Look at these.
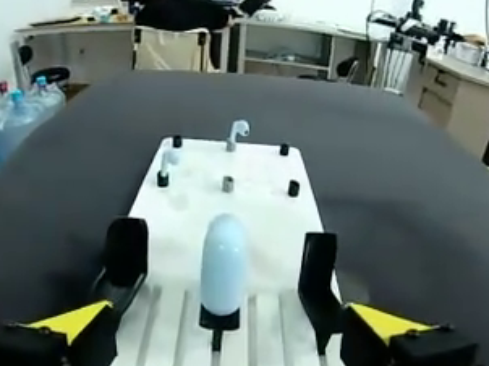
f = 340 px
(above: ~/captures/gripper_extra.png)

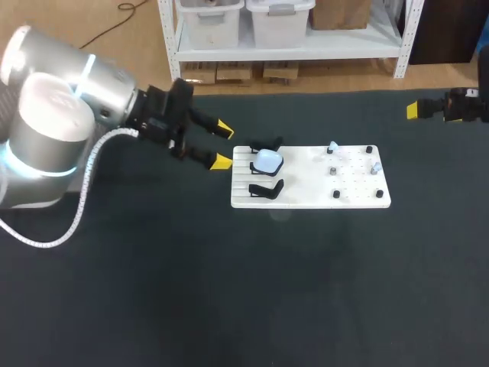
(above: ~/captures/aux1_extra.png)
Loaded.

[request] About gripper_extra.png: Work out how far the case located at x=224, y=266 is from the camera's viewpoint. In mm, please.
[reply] 168 millimeters.
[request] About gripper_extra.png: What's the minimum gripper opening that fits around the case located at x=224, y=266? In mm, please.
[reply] 23 millimeters.
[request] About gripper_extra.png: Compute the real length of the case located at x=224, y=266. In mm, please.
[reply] 54 millimeters.
